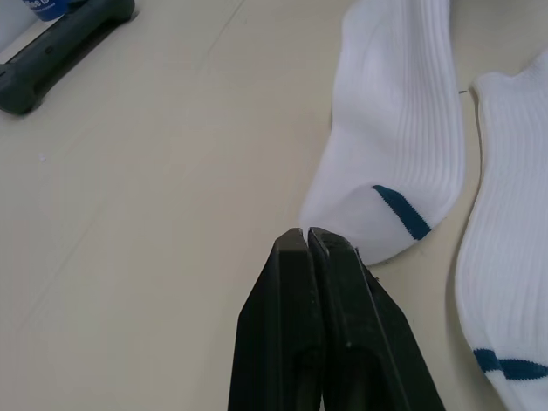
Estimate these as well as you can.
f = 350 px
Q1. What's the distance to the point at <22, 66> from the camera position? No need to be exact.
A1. About 0.38 metres

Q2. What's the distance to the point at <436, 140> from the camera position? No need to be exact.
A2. About 0.17 metres

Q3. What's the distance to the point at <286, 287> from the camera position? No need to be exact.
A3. About 0.07 metres

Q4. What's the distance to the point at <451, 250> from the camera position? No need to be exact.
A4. About 0.16 metres

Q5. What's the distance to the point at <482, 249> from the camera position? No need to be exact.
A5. About 0.16 metres

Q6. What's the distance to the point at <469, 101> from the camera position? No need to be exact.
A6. About 0.20 metres

